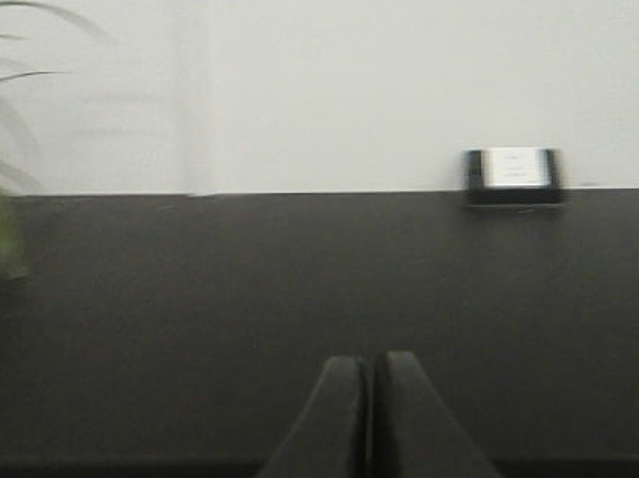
Prompt: Could you figure out which of the surface at (147, 307) and the surface at (149, 454) is farther away?
Response: surface at (147, 307)

Prompt: Give the depth of the surface at (523, 149) relative to the camera. Report lengths in centimetres. Roughly is fine. Just the number.
Response: 119

Prompt: Is the distance from the camera to the surface at (192, 369) greater than the distance to the surface at (460, 58)?
Response: no

Prompt: How far does the camera sit from the surface at (598, 221)? Report lengths in centimetres. Roughly is fine. Just the number.
Response: 96

Prompt: Tell me the distance from the viewpoint to the surface at (494, 366). Report lengths in centimetres. Roughly is fine. Just the number.
Response: 62

Prompt: I'd like to know the distance between the surface at (598, 221) and the surface at (192, 369). Report lengths in centimetres. Roughly is fine. Just the number.
Response: 59

